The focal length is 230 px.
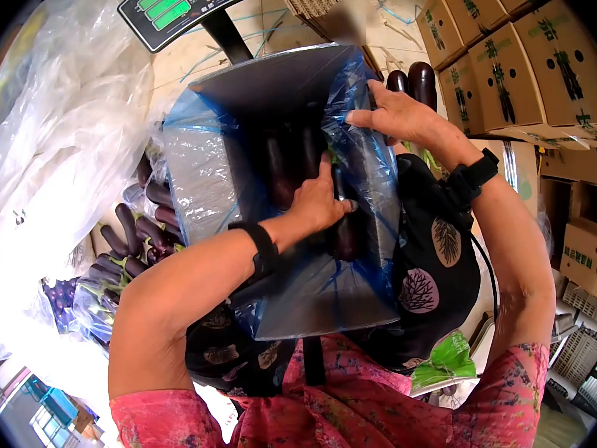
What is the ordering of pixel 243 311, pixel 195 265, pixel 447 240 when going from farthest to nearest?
pixel 243 311
pixel 447 240
pixel 195 265

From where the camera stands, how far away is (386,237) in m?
0.31

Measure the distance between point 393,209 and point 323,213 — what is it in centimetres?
11.0

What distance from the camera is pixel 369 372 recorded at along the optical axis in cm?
30.3

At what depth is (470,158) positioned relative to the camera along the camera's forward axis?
0.17 m

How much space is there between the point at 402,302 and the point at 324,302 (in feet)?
0.35

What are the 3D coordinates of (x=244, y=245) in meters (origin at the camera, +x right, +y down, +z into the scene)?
(-0.054, 0.022, 0.228)

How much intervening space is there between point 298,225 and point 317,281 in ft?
0.41

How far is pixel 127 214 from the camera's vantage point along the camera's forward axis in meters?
0.62

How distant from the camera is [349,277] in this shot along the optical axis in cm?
34.9

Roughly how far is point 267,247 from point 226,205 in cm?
9.2

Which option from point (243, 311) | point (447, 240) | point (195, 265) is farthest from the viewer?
point (243, 311)

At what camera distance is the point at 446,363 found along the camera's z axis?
57.6cm

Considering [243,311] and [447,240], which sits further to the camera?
[243,311]

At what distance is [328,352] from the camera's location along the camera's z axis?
0.34m

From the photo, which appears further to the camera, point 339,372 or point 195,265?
point 339,372

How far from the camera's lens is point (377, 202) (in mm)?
290

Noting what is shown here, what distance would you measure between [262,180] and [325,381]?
0.36 metres

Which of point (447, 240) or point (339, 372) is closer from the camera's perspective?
point (447, 240)

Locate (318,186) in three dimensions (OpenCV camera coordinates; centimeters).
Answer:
(2.9, -5.5, 33.0)

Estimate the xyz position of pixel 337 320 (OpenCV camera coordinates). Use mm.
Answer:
(46, 115, 254)

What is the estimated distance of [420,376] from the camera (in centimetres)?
52.0

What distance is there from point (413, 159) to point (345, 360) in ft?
1.17
